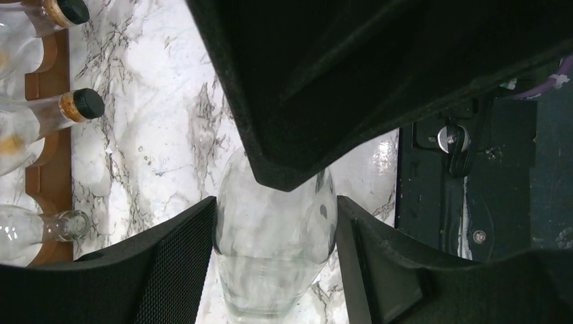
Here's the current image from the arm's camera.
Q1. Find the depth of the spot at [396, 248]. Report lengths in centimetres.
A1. ~8.0 cm.

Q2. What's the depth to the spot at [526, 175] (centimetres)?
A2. ~27.8 cm.

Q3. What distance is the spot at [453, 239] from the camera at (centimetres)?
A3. ~28.1 cm.

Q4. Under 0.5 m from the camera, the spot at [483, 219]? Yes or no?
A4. Yes.

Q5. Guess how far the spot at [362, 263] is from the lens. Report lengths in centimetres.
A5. ~9.3 cm.

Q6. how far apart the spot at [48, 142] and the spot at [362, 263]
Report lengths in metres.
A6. ~0.345 m.

